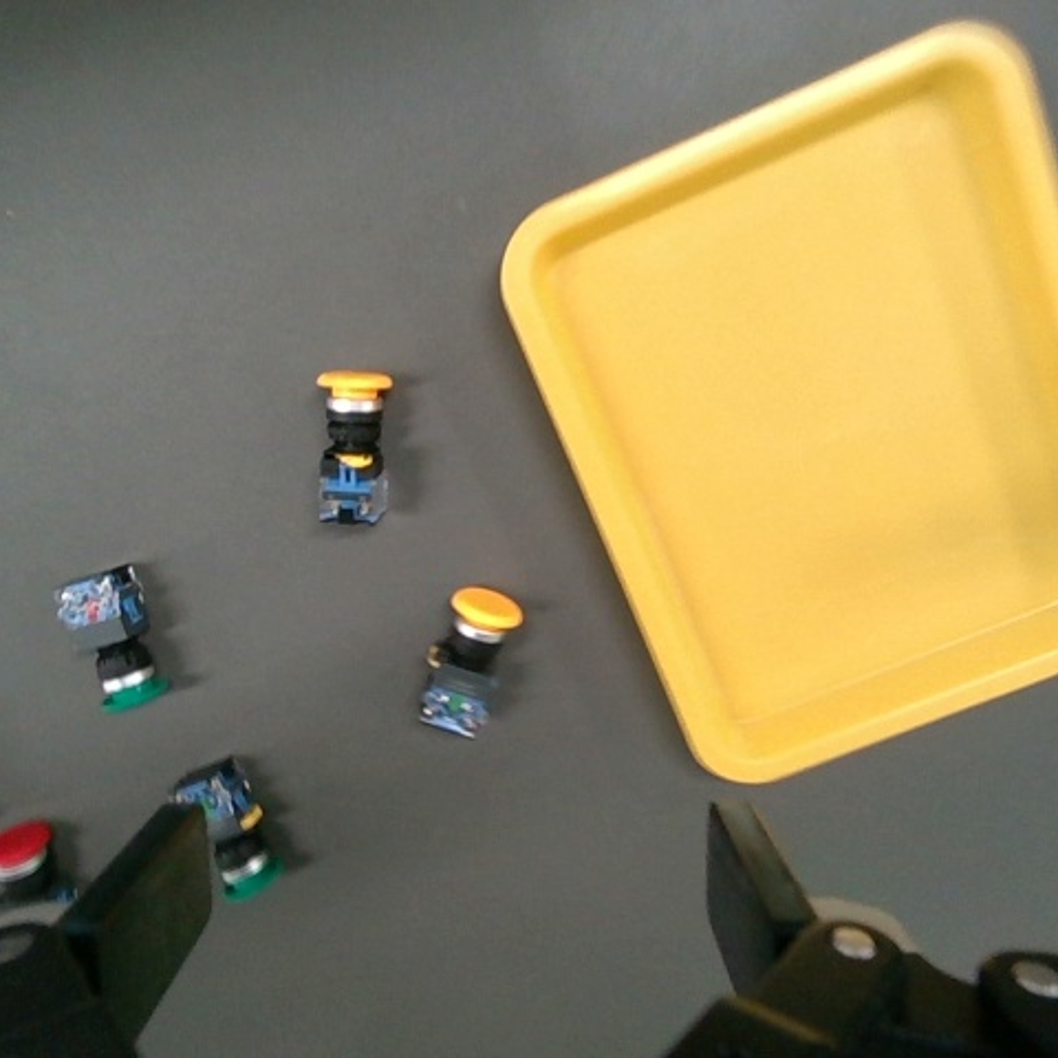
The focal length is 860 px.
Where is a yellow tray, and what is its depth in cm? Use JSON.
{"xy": [812, 336], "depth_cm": 45.0}
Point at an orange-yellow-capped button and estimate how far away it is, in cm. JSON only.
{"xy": [483, 607], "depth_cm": 46.8}
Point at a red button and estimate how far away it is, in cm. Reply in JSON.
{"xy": [18, 843], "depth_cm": 51.8}
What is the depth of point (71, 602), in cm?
47.2
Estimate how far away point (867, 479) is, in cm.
46.7
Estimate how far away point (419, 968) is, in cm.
55.2
